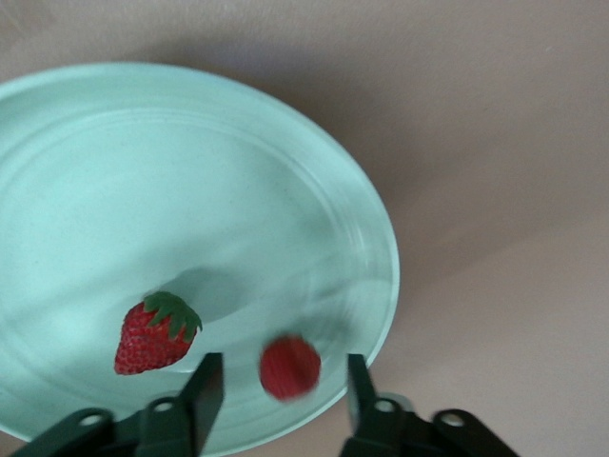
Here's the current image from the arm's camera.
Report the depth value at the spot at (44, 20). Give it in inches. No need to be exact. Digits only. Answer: 5
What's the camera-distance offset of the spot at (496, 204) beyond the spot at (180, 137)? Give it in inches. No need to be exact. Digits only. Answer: 2
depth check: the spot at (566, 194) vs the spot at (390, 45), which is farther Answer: spot at (566, 194)
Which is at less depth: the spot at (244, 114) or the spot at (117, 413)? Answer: spot at (244, 114)
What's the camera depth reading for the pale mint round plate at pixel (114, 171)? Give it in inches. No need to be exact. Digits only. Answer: 6
